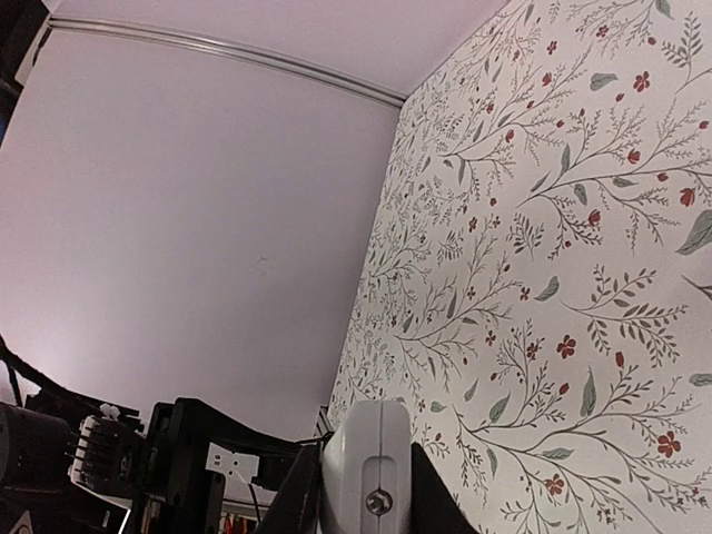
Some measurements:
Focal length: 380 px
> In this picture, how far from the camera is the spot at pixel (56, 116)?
Roughly 635 mm
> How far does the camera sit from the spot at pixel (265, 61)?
Roughly 758 mm
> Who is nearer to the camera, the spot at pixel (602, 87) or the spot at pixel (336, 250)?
The spot at pixel (602, 87)
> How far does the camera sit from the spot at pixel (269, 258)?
Roughly 782 mm
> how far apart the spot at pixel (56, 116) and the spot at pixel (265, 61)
Roughly 514 mm
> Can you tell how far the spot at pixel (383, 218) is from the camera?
Roughly 729 mm
